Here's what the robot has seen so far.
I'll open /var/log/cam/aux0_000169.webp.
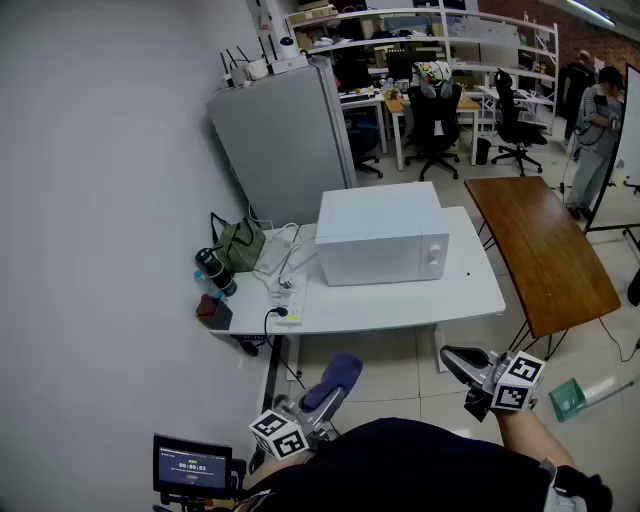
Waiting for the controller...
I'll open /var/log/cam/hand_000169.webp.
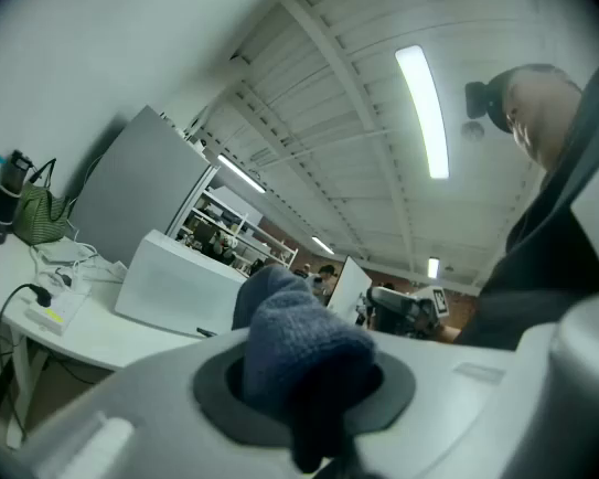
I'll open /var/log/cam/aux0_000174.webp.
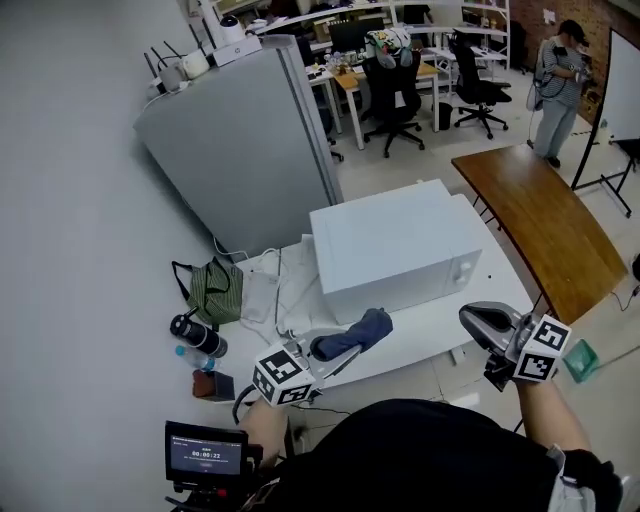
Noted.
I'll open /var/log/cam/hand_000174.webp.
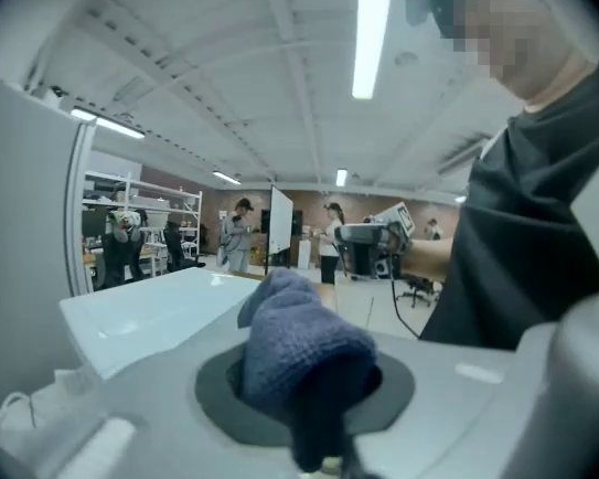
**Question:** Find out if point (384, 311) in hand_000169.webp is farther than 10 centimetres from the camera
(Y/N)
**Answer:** Y.

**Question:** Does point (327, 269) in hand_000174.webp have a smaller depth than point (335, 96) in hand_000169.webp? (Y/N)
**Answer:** N.

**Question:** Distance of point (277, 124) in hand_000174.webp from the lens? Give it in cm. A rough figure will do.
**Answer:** Approximately 228 centimetres.

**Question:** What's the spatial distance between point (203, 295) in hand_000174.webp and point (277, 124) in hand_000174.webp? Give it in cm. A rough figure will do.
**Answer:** Approximately 274 centimetres.

